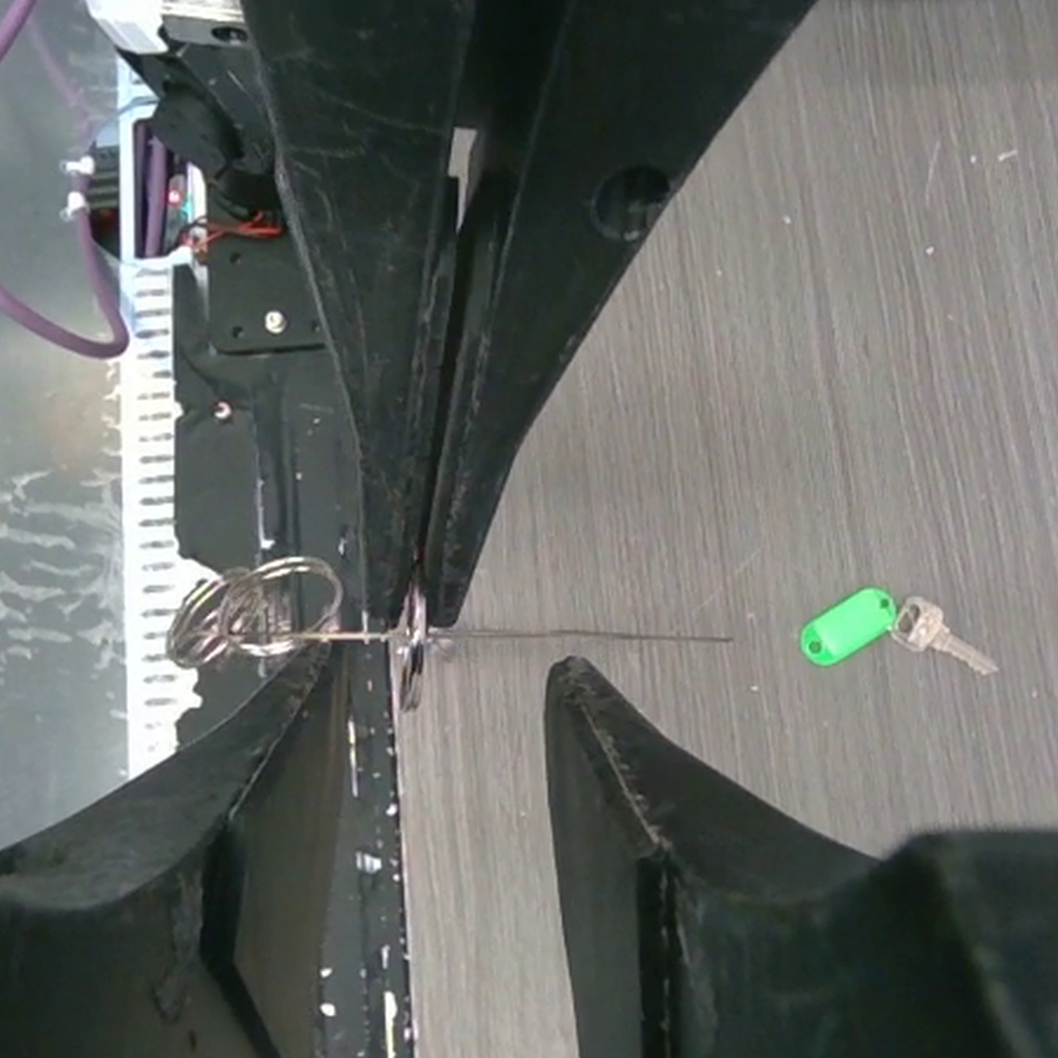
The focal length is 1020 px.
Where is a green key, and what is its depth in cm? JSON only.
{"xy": [859, 619], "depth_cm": 48.2}
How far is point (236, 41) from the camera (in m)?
0.378
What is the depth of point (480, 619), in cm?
49.3
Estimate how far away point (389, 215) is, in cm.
11.1
